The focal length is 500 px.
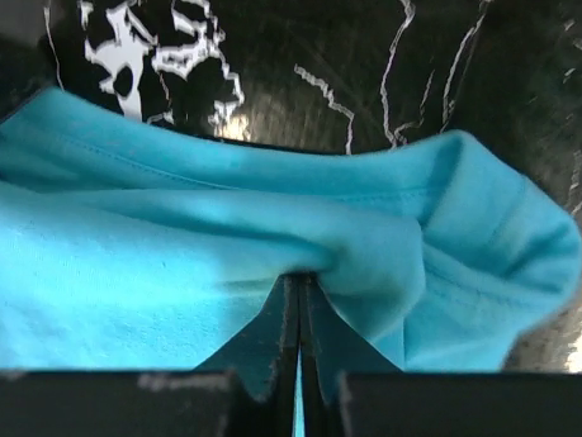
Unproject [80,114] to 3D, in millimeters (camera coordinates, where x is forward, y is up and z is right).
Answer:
(151, 31, -64)

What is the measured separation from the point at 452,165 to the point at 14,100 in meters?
0.120

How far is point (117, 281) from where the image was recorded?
0.142m

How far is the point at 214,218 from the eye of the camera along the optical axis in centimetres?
13.9

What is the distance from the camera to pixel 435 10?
0.125 metres

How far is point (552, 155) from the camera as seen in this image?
0.129 m

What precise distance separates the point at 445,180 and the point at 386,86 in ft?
0.098

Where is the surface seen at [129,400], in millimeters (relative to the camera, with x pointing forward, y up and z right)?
(34, -12, -11)

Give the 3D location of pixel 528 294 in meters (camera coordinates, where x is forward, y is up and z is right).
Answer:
(0.125, -0.019, 0.061)

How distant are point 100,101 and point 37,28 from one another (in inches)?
1.13

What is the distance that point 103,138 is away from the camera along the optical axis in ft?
0.499

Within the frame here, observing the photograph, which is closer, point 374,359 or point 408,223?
point 374,359

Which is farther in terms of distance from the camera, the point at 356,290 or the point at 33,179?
the point at 33,179

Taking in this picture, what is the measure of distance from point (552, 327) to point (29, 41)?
181 mm

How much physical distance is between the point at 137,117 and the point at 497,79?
0.342ft

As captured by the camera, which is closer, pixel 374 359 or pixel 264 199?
pixel 374 359

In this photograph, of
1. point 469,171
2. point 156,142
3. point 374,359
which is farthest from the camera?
point 156,142

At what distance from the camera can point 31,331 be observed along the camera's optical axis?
0.161 m

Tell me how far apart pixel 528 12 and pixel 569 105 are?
2.6cm

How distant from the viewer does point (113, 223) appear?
0.466ft

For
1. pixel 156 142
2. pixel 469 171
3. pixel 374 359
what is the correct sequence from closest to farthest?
pixel 374 359, pixel 469 171, pixel 156 142

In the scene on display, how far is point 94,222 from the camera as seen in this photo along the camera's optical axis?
142mm

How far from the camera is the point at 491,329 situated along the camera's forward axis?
0.431 ft
